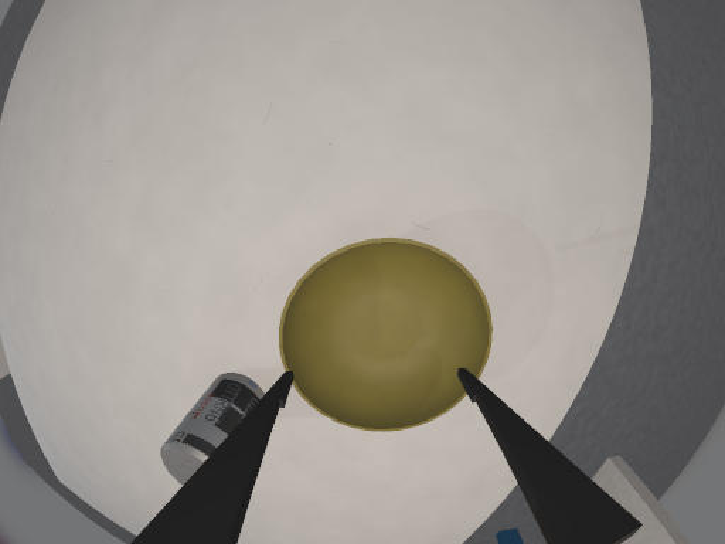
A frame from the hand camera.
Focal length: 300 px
As the crow flies, the can @ (208,424) to the bowl @ (384,333) is 17.5 cm.
The distance from the camera to the can @ (208,424) is 20.0 cm.
The photo places point (245,378) at a depth of 27.8 cm.
Point (653,204) is farther from the camera than point (363,465) by 61.1 cm.
Of the two, the bowl @ (384,333) and point (214,442), the one nearest the camera is point (214,442).
Between point (271,520) and point (582,258), the one lying at greater depth is point (271,520).
Between point (198,312) and point (363,465), the distance is 26.1 cm.
